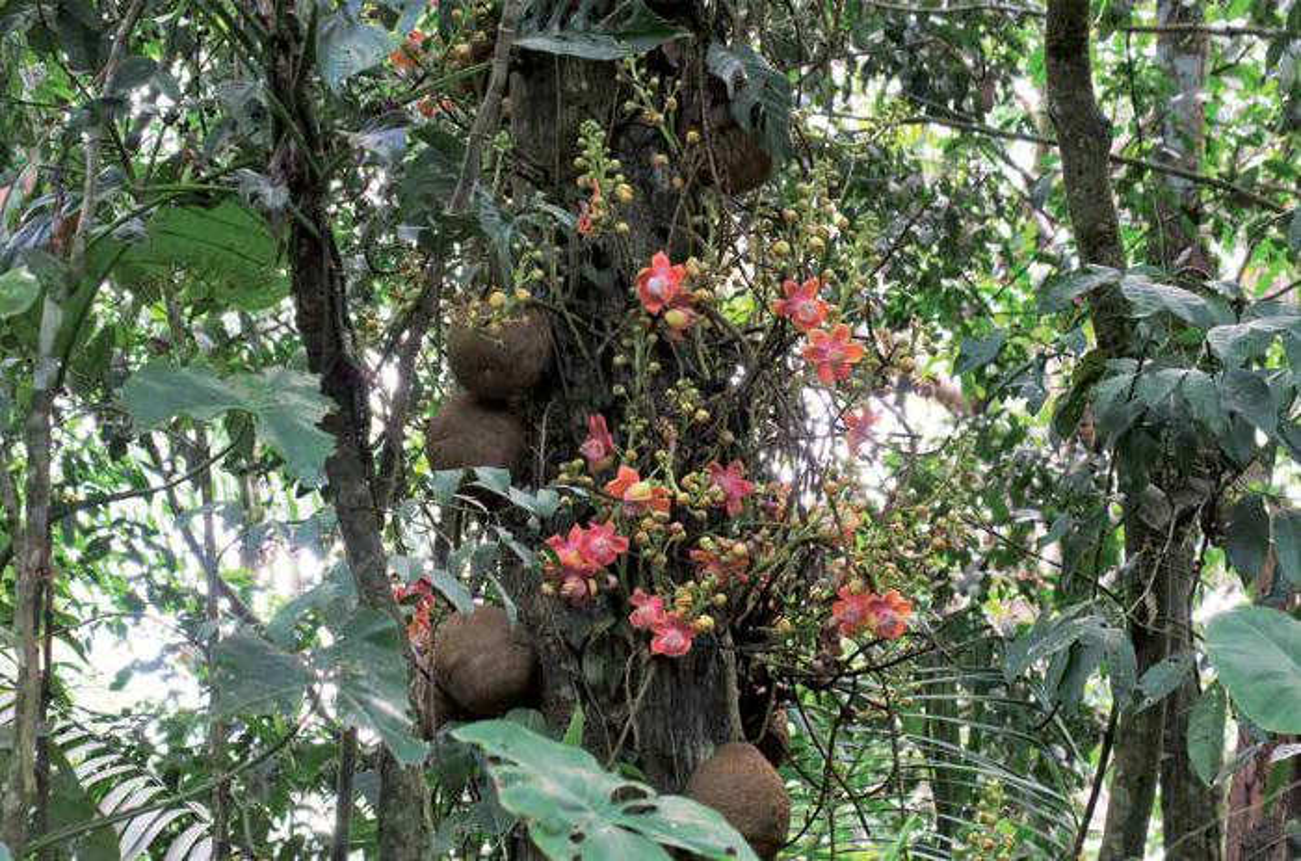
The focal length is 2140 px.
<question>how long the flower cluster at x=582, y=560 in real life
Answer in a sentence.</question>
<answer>It comes to about 14 cm.</answer>
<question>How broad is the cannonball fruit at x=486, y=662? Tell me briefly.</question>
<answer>Looks like 16 cm.</answer>
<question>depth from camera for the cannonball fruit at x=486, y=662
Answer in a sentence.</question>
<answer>I'd say 355 cm.</answer>
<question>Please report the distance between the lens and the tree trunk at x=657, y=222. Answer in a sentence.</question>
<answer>Its depth is about 381 cm.</answer>
